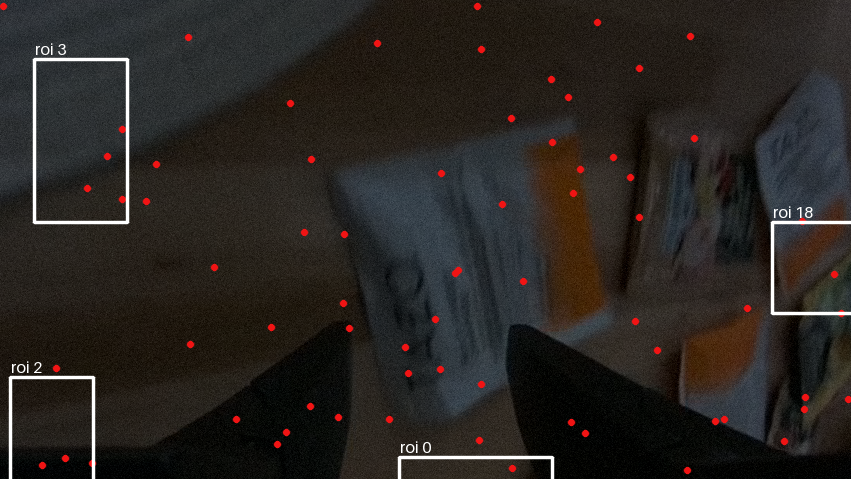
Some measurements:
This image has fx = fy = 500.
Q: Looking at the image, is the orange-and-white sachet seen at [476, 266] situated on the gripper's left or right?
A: right
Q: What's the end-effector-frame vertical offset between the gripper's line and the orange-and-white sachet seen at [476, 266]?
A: up by 0.7 centimeters
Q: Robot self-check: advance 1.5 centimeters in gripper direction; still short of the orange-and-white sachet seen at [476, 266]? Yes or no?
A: yes
